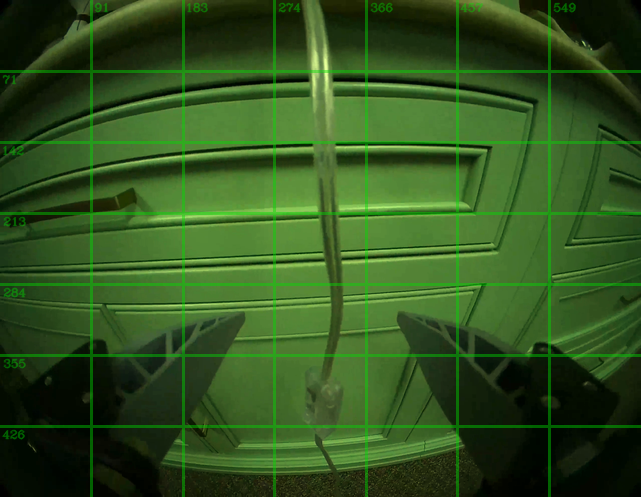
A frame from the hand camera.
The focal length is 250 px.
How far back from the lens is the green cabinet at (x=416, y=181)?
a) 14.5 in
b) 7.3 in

b

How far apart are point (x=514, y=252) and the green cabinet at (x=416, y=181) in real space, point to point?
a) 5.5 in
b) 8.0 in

a

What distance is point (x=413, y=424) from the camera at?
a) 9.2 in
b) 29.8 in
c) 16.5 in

c

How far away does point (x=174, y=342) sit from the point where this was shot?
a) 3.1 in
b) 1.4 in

a

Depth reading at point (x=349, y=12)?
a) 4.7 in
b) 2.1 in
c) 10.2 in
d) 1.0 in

a

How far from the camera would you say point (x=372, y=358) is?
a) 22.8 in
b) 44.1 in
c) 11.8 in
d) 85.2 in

c

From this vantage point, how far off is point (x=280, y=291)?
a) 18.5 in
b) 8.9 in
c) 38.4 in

b

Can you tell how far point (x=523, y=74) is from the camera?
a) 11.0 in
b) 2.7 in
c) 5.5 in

c

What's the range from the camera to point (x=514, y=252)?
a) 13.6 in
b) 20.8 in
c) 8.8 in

c

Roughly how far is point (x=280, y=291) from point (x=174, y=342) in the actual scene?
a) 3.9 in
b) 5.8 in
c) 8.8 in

b

